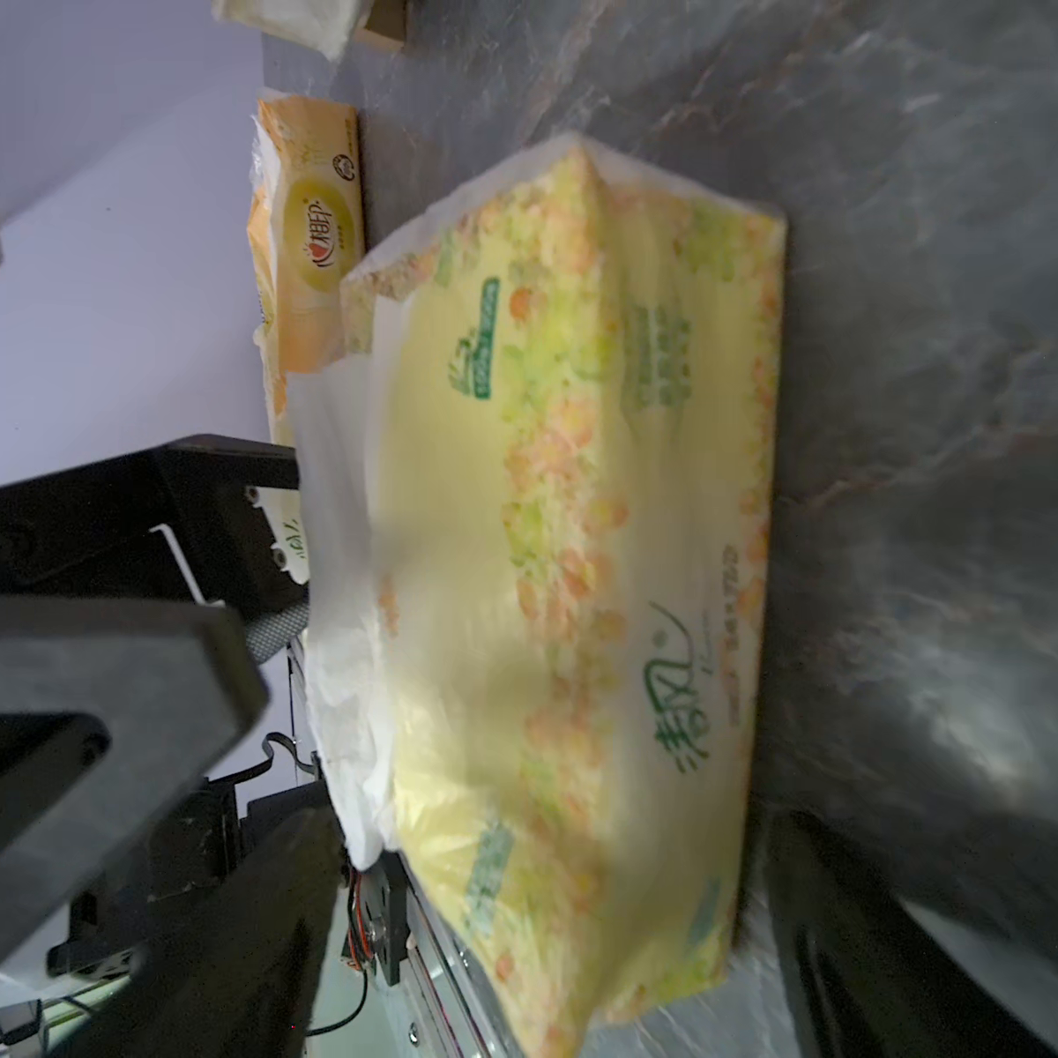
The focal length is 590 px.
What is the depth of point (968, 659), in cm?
7.2
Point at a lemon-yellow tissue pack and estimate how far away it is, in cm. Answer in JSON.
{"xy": [562, 317], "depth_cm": 7.5}
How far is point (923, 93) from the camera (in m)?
0.071
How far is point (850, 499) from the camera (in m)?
0.083
